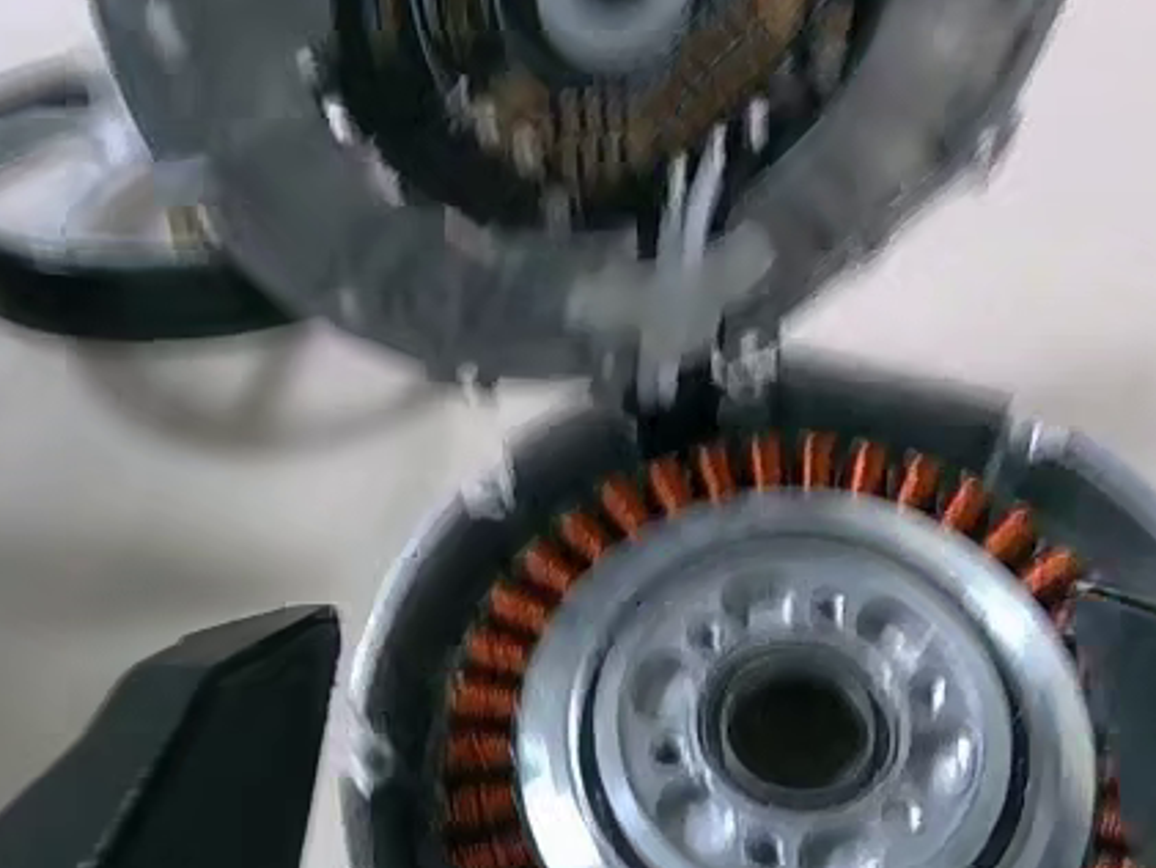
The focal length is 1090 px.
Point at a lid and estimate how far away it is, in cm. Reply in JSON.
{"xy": [547, 113], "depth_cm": 10.6}
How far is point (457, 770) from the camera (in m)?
0.117
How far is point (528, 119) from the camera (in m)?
0.106
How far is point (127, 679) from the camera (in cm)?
7.7
